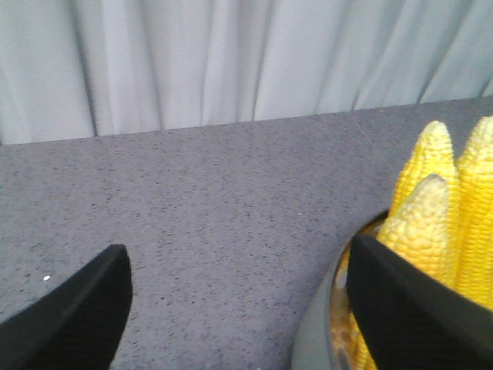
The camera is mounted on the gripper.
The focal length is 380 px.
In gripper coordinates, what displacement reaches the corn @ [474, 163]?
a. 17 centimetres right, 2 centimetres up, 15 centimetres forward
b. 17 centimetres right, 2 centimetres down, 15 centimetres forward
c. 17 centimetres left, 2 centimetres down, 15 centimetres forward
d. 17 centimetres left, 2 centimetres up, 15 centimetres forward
b
